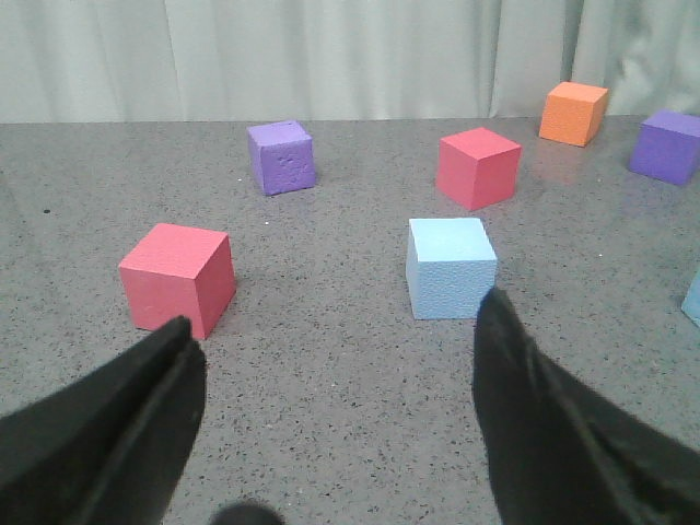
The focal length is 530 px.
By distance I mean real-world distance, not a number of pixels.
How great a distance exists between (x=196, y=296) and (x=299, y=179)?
0.24 meters

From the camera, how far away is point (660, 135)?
0.60 metres

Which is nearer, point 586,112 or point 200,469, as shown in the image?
point 200,469

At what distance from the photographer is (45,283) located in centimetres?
46.7

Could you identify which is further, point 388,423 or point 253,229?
point 253,229

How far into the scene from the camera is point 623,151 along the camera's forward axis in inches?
26.97

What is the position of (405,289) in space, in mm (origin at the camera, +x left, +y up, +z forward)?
(-47, -44, 459)

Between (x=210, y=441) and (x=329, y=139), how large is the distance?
18.39 inches

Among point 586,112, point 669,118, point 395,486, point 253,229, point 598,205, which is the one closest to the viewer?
point 395,486

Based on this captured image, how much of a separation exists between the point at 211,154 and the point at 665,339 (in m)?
0.53

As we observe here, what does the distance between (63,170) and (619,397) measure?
2.050 ft

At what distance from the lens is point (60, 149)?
27.47 inches

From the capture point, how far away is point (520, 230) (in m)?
0.54

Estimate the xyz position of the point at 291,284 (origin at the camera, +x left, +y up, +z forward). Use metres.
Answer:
(0.051, -0.040, 0.464)

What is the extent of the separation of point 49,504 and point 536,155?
68.2 centimetres

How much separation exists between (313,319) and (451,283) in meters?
0.11

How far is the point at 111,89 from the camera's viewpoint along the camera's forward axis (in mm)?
748

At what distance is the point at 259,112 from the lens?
771 millimetres

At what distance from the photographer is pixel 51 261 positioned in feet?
1.62

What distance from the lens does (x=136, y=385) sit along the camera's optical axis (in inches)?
3.34

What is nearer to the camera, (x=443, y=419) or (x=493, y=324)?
(x=493, y=324)

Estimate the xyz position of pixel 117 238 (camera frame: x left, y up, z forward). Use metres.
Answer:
(0.227, -0.001, 0.524)

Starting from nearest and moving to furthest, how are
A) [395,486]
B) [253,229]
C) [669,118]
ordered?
[395,486] < [253,229] < [669,118]
